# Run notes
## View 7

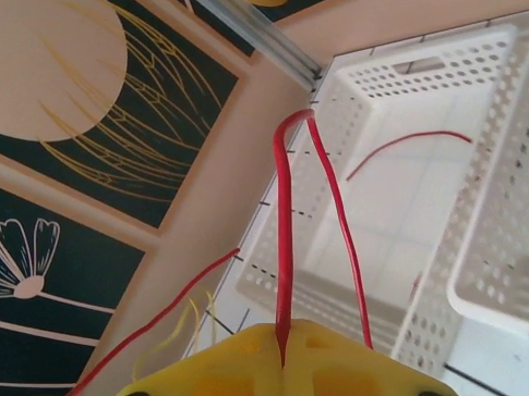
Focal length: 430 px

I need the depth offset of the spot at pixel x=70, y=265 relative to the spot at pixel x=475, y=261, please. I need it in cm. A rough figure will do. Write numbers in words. Thirty-five centimetres
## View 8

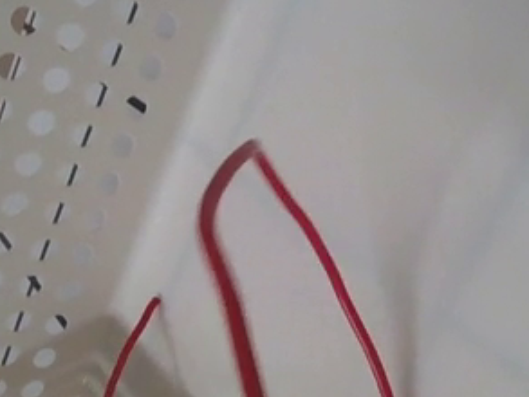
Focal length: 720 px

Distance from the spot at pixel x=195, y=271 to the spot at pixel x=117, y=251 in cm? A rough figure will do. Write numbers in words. Four centimetres
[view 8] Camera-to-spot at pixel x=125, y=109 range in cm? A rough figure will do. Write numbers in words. Twenty-five centimetres
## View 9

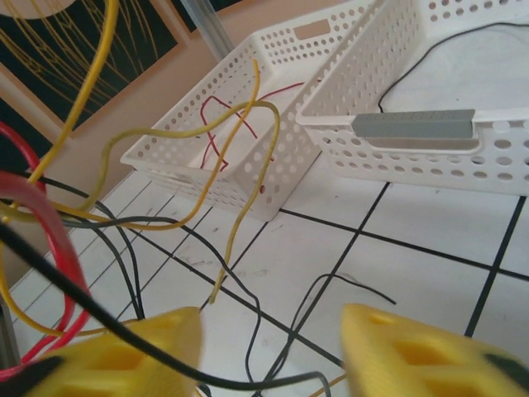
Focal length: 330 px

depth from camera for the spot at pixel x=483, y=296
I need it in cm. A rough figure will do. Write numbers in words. Twenty centimetres
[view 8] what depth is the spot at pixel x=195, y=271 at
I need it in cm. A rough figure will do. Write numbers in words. Twenty-five centimetres
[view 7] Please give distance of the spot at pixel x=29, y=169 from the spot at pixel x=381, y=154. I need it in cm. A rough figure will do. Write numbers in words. Fifty centimetres
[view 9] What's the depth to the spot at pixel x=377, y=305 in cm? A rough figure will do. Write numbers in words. Twenty-three centimetres
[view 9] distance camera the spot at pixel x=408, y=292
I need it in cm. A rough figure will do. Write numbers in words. Twenty-two centimetres
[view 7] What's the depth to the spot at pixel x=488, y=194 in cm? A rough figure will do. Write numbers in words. Thirty-two centimetres
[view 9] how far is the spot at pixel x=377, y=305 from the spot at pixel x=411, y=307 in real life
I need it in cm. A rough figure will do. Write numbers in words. Two centimetres
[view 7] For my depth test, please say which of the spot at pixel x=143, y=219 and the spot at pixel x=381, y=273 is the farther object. The spot at pixel x=143, y=219
